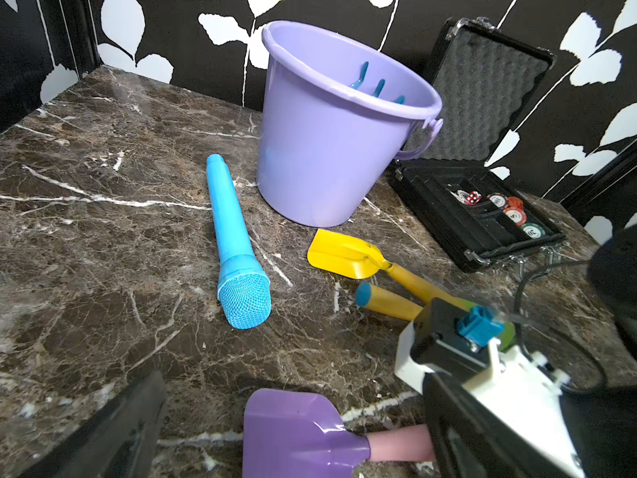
Query: Does the yellow spade at (342, 254) or the spot at (67, 271) sit farther from the camera?
Result: Farther: the yellow spade at (342, 254)
Query: Does the spot at (102, 131) or the spot at (477, 285) sit farther from the camera?
Result: Farther: the spot at (477, 285)
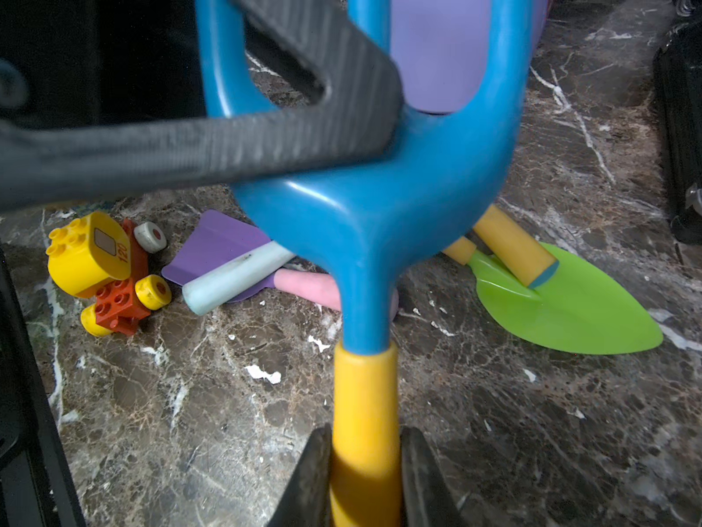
Query: Does the spot at (597, 128) or the green spade at (570, 311) sit farther from the camera?
Result: Farther: the spot at (597, 128)
Query: Does the spot at (629, 283) or the spot at (74, 249) sit farther from the camera?
Result: Farther: the spot at (74, 249)
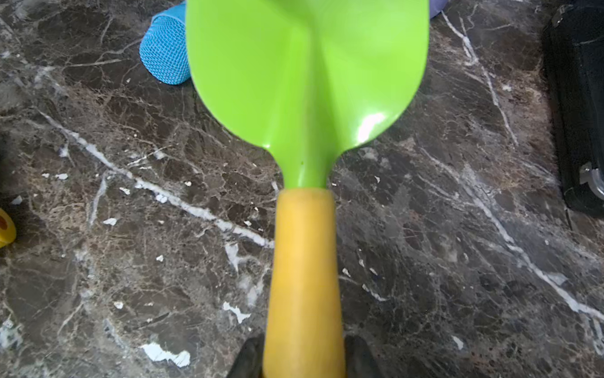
Query: Does the spot at (250, 287) or the green trowel at (307, 37) sit farther from the camera?
Result: Farther: the spot at (250, 287)
Query: Does the spot at (90, 227) or the spot at (145, 131) sit farther from the camera?
Result: Farther: the spot at (145, 131)
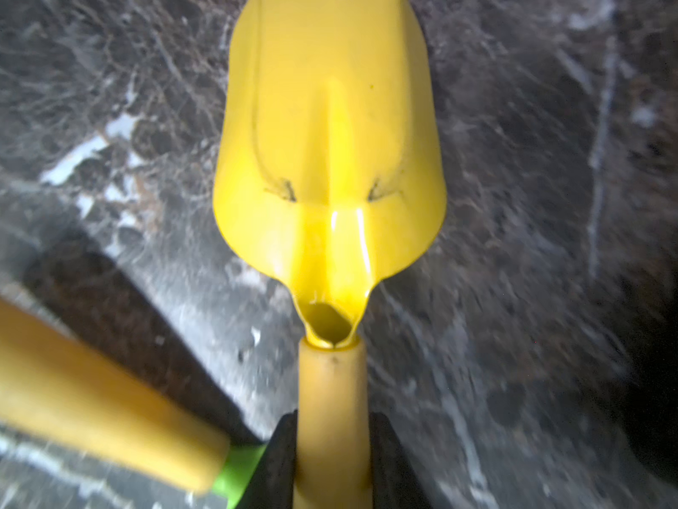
Query: Does the spot at (578, 455) or the yellow scoop at (328, 145) sit farther from the camera?
Result: Farther: the spot at (578, 455)
Query: Does the spot at (356, 88) or the spot at (666, 244) sit farther from the camera?
Result: Farther: the spot at (666, 244)
